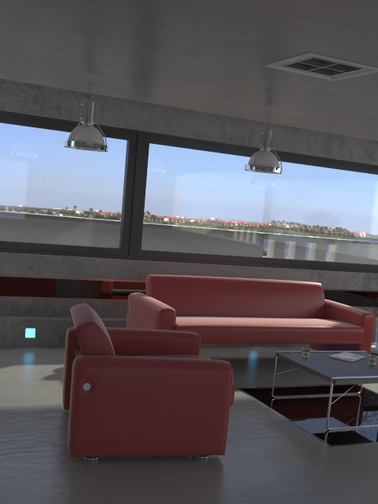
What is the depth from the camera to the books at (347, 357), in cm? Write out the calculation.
Opposite edges: (330, 354), (364, 359)
True size parallel to the image plane ≈ 31.9 cm
Size in pixels = √((364 − 330)² + (359 − 354)²) = 34 px
Focal length ≈ 700 px
Distance from the camera = focal length × true size ÷ size in pixels = 700 × 31.9 ÷ 34 = 656.8 cm
